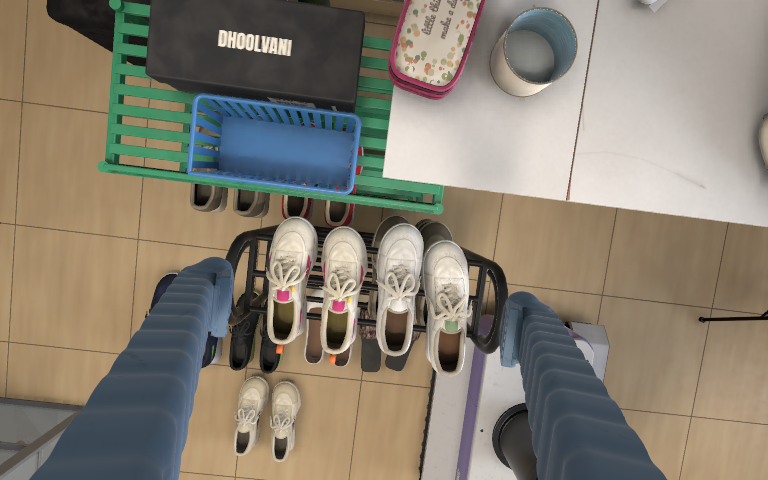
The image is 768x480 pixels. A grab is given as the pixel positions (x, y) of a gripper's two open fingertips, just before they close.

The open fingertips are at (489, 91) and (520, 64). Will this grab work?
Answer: Yes

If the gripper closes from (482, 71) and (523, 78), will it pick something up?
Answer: No

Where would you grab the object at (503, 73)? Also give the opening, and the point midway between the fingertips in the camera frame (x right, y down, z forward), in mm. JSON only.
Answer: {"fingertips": [[492, 90], [519, 68]], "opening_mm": 42, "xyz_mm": [147, -193, 504]}

